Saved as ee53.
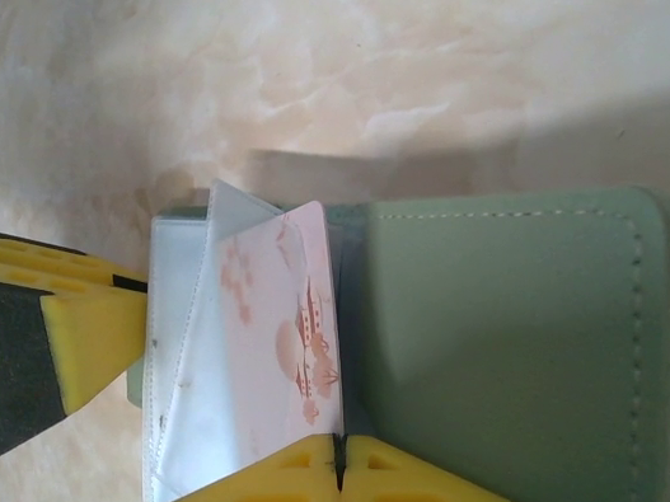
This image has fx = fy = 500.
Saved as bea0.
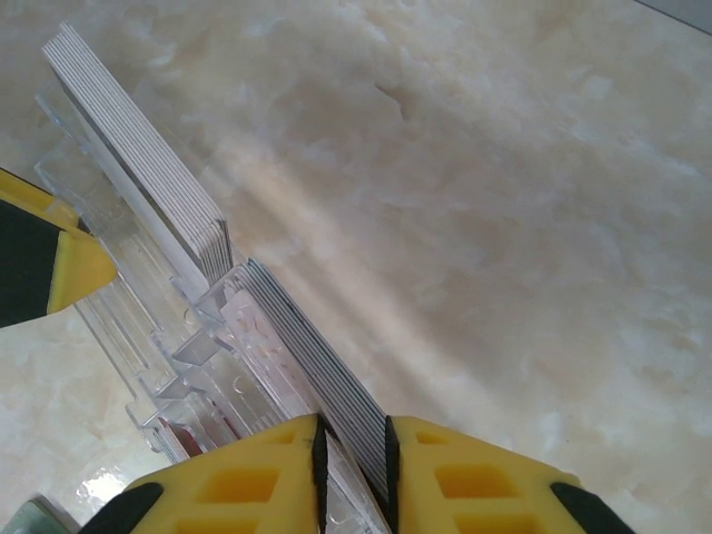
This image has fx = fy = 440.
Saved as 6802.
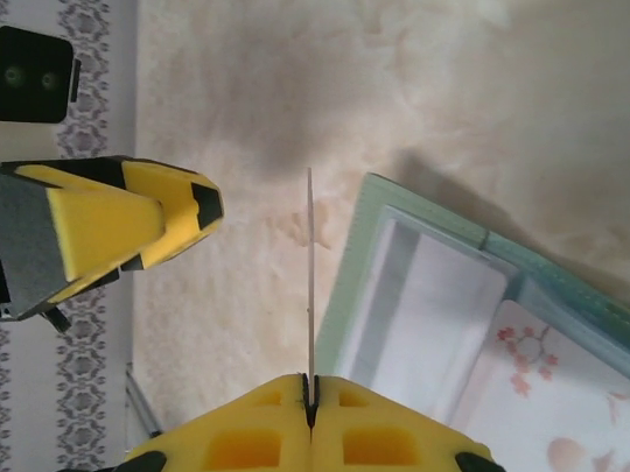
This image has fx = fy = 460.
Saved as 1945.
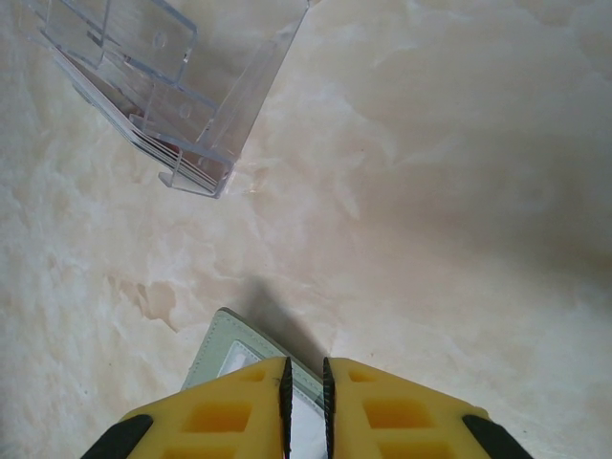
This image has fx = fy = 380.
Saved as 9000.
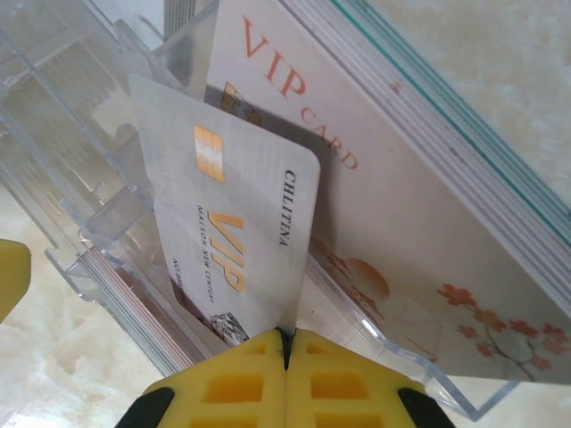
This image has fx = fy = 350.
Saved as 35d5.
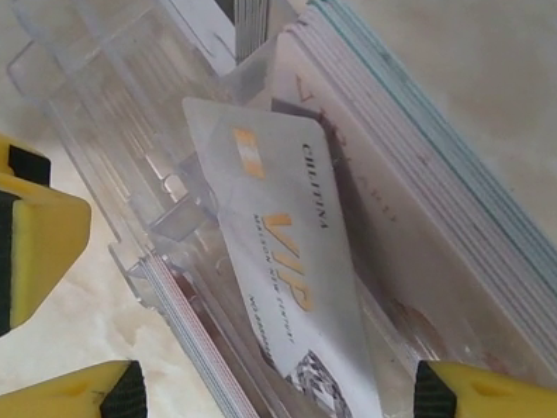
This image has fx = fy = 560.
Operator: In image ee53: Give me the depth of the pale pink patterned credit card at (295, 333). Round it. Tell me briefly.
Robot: Its depth is about 10 cm.
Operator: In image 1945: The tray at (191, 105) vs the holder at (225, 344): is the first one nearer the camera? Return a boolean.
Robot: false
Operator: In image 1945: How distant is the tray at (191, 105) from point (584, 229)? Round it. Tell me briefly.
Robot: About 18 cm.
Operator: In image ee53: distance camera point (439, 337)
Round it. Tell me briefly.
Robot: I'd estimate 8 cm.
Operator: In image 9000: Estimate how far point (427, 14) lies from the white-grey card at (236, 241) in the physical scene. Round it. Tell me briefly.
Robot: Best guess: 17 cm.
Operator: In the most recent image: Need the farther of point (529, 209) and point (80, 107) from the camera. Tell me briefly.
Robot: Point (80, 107) is farther.
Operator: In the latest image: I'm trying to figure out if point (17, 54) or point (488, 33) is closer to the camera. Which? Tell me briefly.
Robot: Point (488, 33) is in front.
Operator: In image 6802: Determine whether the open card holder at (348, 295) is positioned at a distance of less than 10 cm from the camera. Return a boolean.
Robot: false
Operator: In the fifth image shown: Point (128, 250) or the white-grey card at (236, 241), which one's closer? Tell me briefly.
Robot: the white-grey card at (236, 241)
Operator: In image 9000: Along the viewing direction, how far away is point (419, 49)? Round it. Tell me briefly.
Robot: 18 cm or so.
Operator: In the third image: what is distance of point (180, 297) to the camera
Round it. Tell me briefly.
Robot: Roughly 50 cm.
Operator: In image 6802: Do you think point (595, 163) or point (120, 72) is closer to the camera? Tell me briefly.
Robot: Point (595, 163) is closer.
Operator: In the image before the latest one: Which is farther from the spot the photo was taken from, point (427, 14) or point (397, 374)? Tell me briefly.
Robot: Point (427, 14) is further away.
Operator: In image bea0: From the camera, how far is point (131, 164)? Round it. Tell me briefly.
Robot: Estimated at 12 cm.
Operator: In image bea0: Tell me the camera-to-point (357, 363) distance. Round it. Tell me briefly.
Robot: Its depth is about 22 cm.
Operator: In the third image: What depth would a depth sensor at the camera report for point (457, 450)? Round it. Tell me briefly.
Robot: Around 6 cm.
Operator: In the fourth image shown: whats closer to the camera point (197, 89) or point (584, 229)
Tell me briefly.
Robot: The closer one is point (584, 229).
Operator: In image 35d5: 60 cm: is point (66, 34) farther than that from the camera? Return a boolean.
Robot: false
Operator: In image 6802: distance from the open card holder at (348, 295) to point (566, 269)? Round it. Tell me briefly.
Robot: About 9 cm apart.
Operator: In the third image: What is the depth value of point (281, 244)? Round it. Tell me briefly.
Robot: That's 30 cm.
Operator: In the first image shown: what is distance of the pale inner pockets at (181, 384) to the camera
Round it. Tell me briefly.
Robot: 14 cm.
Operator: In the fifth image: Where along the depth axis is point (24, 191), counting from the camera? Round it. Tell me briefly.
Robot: It's 17 cm away.
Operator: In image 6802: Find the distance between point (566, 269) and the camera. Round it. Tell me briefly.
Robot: About 14 cm.
